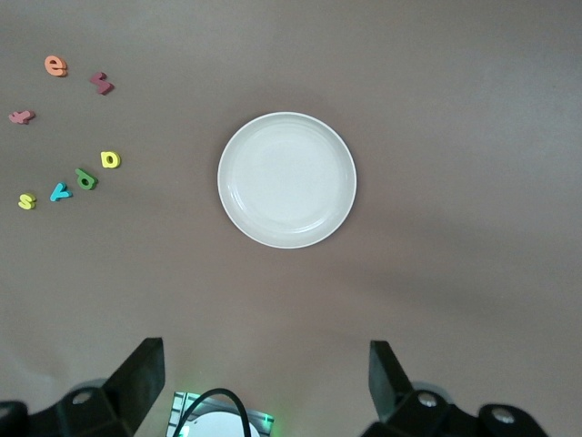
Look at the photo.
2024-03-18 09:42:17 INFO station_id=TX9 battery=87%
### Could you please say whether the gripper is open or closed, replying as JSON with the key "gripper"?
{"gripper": "open"}

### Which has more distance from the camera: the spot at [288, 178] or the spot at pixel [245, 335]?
spot at pixel [245, 335]

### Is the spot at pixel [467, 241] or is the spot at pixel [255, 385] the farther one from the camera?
spot at pixel [255, 385]

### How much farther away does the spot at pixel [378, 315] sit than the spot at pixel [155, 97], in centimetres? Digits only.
8.5

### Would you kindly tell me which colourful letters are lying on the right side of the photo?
The colourful letters are actually on the left side of the photo, not the right.

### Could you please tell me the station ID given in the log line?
The station ID in the log line is TX9.

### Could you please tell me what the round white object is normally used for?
Serving or holding food

